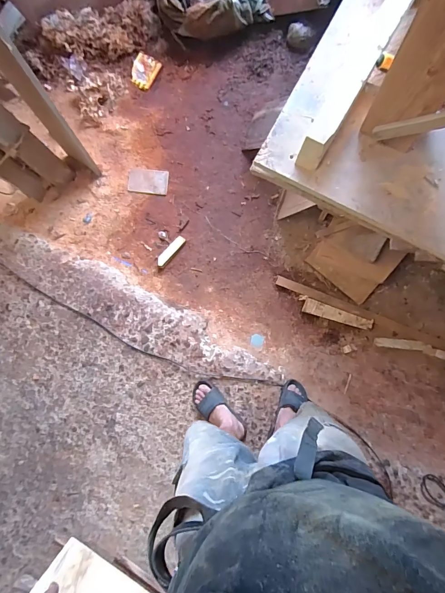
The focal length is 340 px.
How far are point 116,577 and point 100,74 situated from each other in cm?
203.5

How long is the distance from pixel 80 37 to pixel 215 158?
0.81 metres

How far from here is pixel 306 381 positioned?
1.36 metres

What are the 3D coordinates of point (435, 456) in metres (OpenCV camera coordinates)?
(0.806, 0.603, 1.274)

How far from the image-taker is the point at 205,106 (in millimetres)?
1538

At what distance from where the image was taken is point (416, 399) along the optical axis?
130.7 centimetres

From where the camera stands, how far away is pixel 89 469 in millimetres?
1303

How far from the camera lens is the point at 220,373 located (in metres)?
1.31

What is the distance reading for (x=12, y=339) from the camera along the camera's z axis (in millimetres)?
1367

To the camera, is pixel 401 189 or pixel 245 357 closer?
pixel 401 189

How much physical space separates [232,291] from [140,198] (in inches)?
23.54

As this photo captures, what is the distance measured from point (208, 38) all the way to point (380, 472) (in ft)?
6.19

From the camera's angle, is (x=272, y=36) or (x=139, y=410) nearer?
(x=139, y=410)

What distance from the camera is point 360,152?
0.68 metres

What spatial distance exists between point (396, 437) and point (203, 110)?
5.258 feet

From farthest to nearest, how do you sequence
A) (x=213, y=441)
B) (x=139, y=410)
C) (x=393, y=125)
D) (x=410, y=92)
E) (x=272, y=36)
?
(x=272, y=36) > (x=139, y=410) > (x=213, y=441) > (x=393, y=125) > (x=410, y=92)

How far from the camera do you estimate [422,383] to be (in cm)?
131.4

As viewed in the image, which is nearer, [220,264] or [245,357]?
[245,357]

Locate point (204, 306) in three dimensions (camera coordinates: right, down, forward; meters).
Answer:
(-0.077, 0.044, 1.454)

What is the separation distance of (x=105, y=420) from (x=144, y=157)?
3.774 ft

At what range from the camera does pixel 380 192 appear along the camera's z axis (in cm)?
66.6

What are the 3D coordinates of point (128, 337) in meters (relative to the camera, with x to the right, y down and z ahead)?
(-0.375, 0.164, 1.347)

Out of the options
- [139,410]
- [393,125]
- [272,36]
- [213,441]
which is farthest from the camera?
[272,36]
